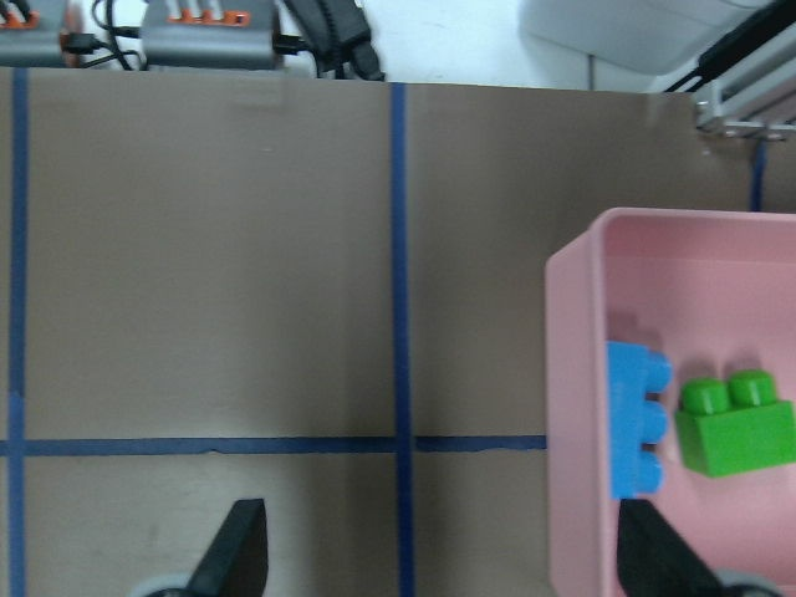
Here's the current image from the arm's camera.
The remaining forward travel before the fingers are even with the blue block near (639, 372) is 19.4 centimetres.
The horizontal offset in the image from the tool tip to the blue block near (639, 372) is 13.2 centimetres to the right.
